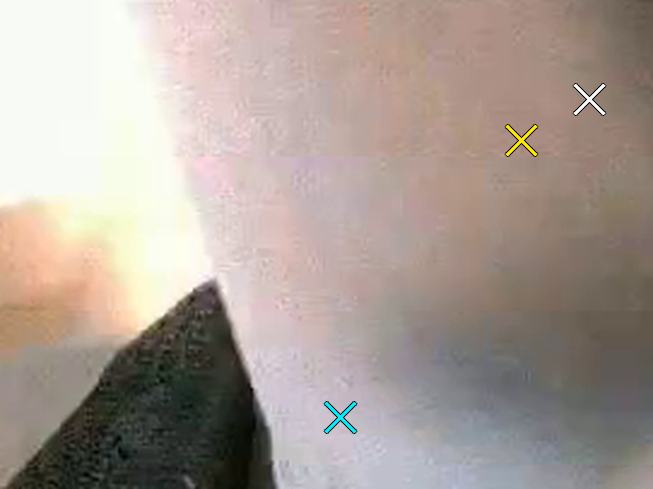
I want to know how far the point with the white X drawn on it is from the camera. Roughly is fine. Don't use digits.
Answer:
Four centimetres
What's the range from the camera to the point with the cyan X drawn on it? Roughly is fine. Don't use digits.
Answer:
Six centimetres
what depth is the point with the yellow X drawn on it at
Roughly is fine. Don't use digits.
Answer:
Four centimetres
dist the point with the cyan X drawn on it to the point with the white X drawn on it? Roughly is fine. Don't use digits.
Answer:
Three centimetres
